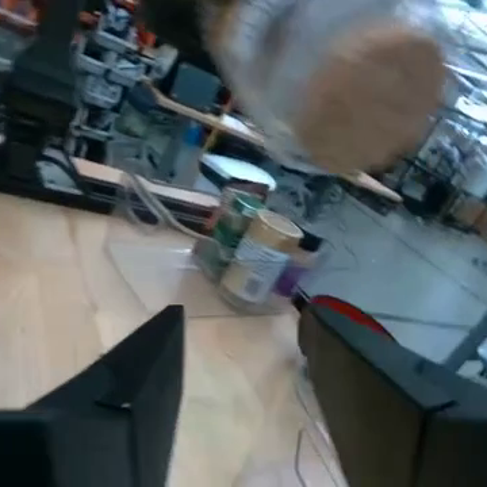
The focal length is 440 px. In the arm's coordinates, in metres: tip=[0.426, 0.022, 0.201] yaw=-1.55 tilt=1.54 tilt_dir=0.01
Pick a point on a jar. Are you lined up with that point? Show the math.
Jar: at (348, 68)
Spot straight below the gripper: below the picture
Gap right in the picture ≈ -0.008 m
Gap up in the picture ≈ -0.014 m, after correcting for the viewing angle (in raw pixels, the point is above the landing spot)
Picture right, in the arm's axes = (cos(yaw), sin(yaw)) = (cos(-1.55), sin(-1.55)) = (0.021, -1.000)
Picture up, in the arm's axes = (-sin(yaw), cos(yaw)) = (1.000, 0.021)
Move = gap right * picture right + gap up * picture up = -0.008 * (0.021, -1.000) + (-0.014) * (1.000, 0.021) = (-0.014, 0.008) m
Target = tip + move = (0.426, 0.022) + (-0.014, 0.008) = (0.412, 0.030) m
Distance to move = sqrt((-0.014)^2 + 0.008^2) = 0.016 m
Lined up (within 0.02 m)? 0.016 < 0.02, so yes
